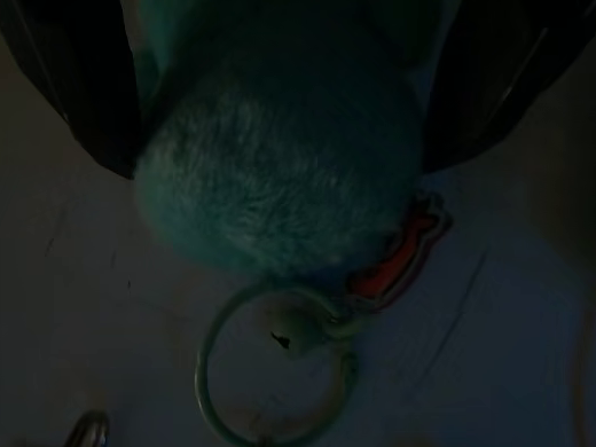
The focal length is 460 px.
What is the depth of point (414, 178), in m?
0.087
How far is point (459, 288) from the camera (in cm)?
12.0
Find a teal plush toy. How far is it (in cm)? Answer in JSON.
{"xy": [277, 169], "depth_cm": 7.7}
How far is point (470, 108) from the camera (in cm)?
8.1
